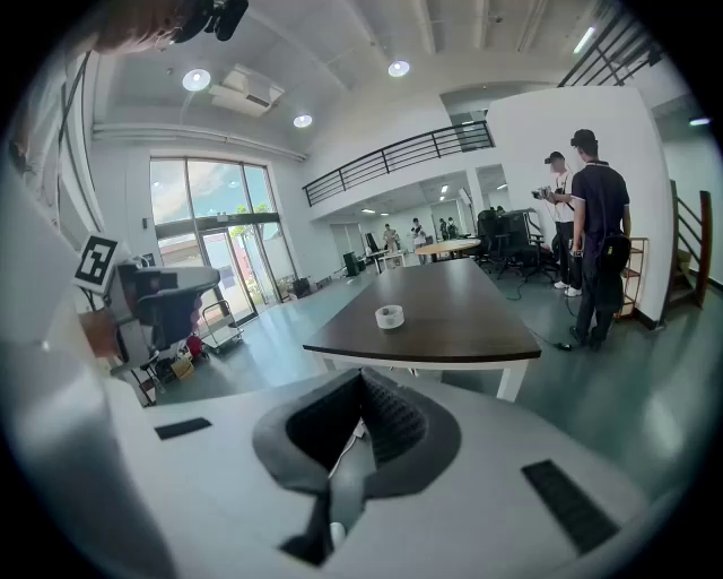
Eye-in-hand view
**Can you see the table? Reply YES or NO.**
YES

